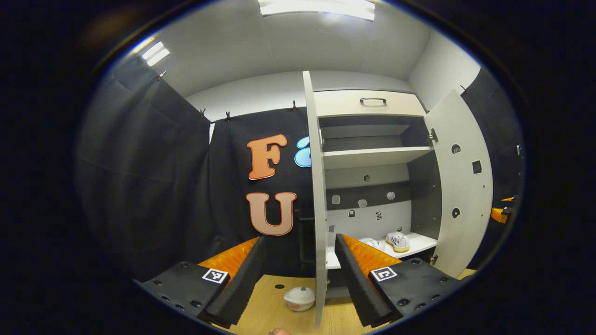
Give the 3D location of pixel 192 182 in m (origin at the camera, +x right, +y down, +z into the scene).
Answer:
(-0.628, 0.087, 0.716)

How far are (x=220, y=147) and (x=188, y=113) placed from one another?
378 millimetres

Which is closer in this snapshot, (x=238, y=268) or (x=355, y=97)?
(x=238, y=268)

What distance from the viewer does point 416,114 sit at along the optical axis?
0.450m

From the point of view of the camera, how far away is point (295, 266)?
2.586 feet

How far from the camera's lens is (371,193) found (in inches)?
26.73

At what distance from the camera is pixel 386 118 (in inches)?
20.15

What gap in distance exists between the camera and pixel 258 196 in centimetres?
90.5

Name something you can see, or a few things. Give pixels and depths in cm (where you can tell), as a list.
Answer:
- floor [279, 311]
- shoe cabinet [372, 153]: 50.1 cm
- small bowl [299, 298]

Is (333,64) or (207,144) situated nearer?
(207,144)

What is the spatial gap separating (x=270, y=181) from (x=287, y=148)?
0.260m

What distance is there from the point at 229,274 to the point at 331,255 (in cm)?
58.7

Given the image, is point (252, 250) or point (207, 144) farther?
point (207, 144)

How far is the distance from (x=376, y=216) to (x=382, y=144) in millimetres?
440

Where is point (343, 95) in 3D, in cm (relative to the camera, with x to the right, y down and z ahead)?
(18.8, -35.4, 52.9)

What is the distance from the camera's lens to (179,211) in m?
0.553

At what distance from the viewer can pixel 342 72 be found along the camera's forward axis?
1.770 metres

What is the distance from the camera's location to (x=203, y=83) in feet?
5.595
